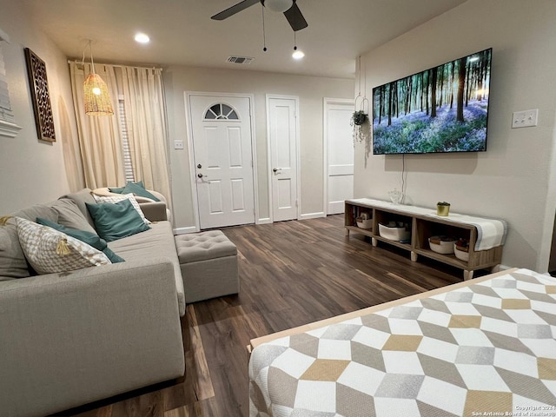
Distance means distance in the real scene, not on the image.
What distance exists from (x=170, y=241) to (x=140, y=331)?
119cm

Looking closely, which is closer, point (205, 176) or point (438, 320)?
point (438, 320)

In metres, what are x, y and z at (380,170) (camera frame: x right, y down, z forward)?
(1.35, -0.50, 3.88)

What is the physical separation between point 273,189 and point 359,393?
442cm

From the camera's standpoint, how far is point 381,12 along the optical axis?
2.86 metres

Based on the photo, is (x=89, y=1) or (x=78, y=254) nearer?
(x=78, y=254)

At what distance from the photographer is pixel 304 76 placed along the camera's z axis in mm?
4977

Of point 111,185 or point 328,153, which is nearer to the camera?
point 111,185

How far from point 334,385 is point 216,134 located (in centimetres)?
435

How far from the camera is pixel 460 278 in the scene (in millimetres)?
2643

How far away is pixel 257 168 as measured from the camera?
492 centimetres

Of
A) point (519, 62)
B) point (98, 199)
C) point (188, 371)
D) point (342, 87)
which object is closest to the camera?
point (188, 371)

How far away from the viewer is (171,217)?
14.0 feet

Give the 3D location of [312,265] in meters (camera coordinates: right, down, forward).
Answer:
(0.36, 0.59, 3.06)

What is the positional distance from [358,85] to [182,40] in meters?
2.38

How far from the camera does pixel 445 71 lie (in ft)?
9.15

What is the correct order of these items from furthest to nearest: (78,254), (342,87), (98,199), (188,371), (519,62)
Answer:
(342,87), (98,199), (519,62), (188,371), (78,254)

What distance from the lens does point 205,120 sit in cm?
455

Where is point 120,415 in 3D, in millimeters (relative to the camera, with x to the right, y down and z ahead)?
(-699, 918, 1303)

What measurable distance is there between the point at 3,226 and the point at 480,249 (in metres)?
3.15

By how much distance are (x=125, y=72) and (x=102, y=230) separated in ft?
8.33

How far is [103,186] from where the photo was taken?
4.04 meters

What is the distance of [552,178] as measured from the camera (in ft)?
7.39
